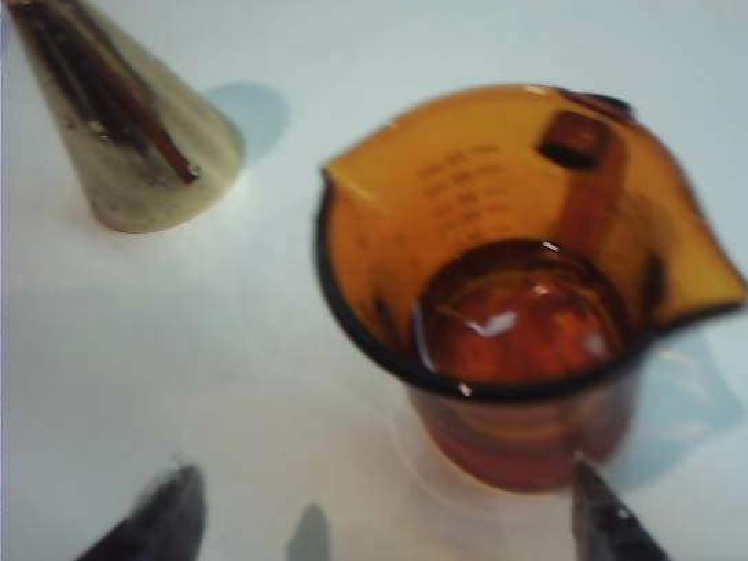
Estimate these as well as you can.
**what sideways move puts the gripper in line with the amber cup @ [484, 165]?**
Best guess: 0.6 in right.

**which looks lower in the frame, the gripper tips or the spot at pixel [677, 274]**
In the frame, the gripper tips appear lower than the spot at pixel [677, 274].

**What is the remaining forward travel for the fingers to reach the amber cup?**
2.1 in more.

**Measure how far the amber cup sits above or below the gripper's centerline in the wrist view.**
Approximately 1.0 in up.

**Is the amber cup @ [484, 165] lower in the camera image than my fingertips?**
No.

